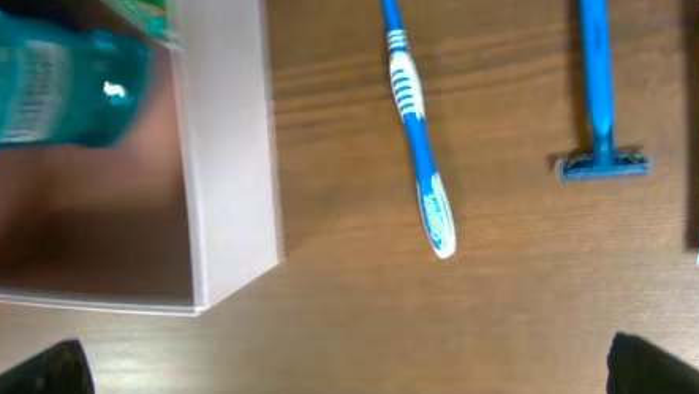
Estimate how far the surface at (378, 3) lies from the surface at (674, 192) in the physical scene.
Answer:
18.5 cm
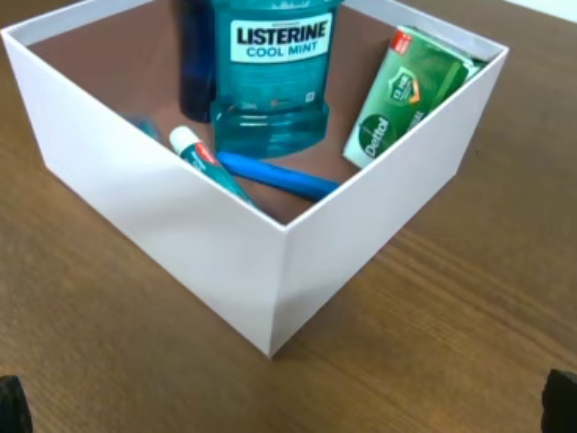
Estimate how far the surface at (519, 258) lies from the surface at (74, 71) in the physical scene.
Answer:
28.5 cm
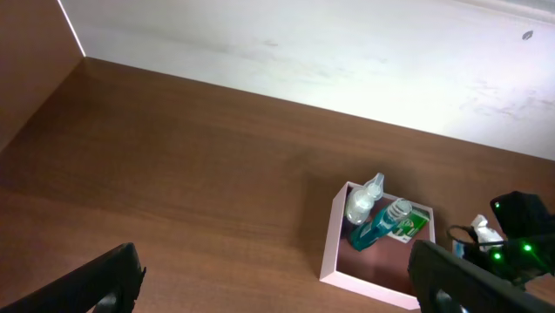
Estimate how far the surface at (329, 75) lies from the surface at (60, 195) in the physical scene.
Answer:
67.0 cm
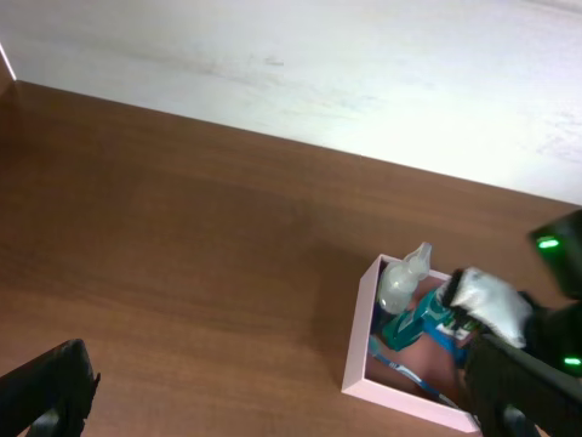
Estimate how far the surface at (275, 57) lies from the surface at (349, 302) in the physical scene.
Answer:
43.4 cm
